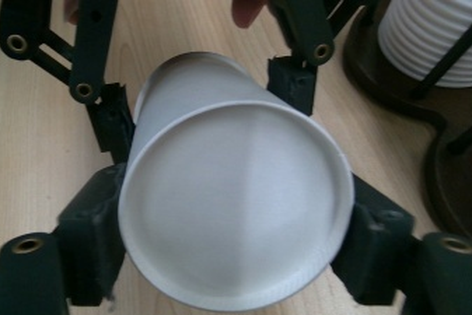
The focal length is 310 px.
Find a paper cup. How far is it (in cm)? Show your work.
Location: (236, 196)
Opposite edges: (154, 283), (287, 106)
Size in pixels = √((287 - 154)² + (283 - 106)²) = 221 px
True size ≈ 4.9 cm
Depth = focal length · true size / size in pixels = 310 · 4.9 / 221 = 6.9 cm
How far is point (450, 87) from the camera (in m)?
0.177
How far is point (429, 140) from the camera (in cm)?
17.8
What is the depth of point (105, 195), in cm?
7.5
